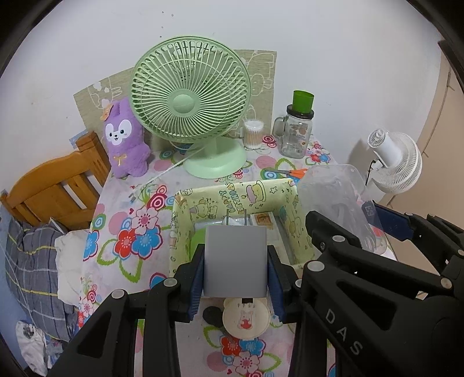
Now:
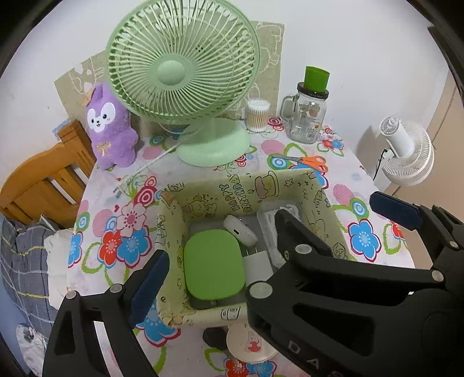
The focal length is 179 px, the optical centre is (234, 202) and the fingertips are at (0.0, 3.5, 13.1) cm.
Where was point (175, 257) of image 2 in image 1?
[183, 246]
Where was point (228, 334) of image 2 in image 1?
[224, 313]
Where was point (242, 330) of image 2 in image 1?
[236, 308]
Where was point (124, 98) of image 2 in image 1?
[143, 119]
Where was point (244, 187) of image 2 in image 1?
[238, 193]
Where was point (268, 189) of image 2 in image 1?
[257, 195]
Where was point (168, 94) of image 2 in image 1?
[180, 120]
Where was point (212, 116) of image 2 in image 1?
[214, 136]
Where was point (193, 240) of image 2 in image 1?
[198, 234]
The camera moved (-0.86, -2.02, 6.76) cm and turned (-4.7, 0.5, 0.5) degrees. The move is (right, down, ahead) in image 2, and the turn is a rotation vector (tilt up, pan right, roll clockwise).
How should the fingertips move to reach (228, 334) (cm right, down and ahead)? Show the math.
In image 1: (224, 313)
Lens distortion: too large to triangulate
Depth by eye ≈ 18.7 cm
Right of the camera ≈ -0.8 cm
Down from the camera ≈ 17.3 cm
Offset = (right, down, depth) - fingertips = (-0.8, 17.3, 18.7) - (0.0, 3.5, 13.1) = (-0.8, 13.8, 5.6) cm
Is that point where the fingertips would close? no
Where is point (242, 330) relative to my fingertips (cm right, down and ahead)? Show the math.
In image 1: (236, 308)
Lens distortion: too large to triangulate
Depth by eye ≈ 19.1 cm
Right of the camera ≈ 1.1 cm
Down from the camera ≈ 16.8 cm
Offset = (right, down, depth) - fingertips = (1.1, 16.8, 19.1) - (0.0, 3.5, 13.1) = (1.1, 13.3, 6.0) cm
Is that point where the fingertips would close? no
